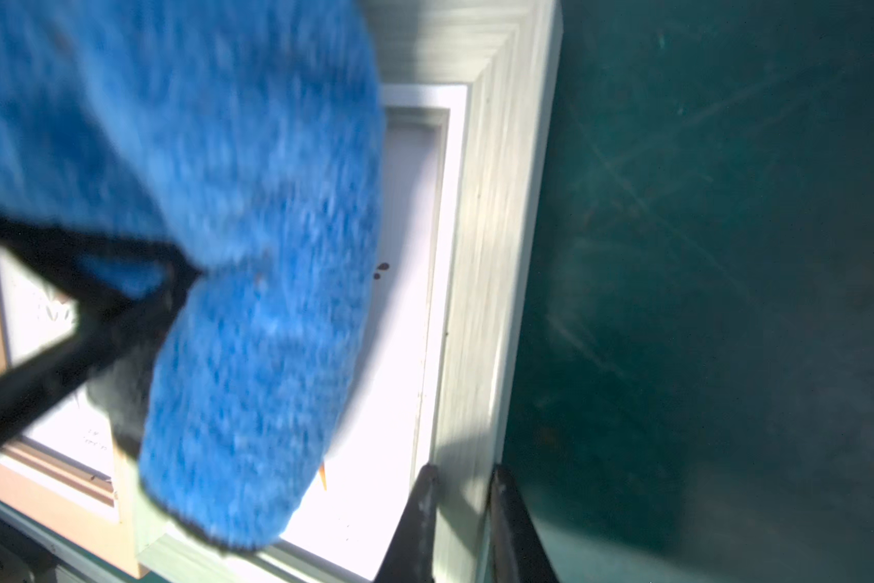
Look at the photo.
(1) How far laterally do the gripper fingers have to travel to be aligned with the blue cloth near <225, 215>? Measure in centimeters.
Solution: 4.1 cm left.
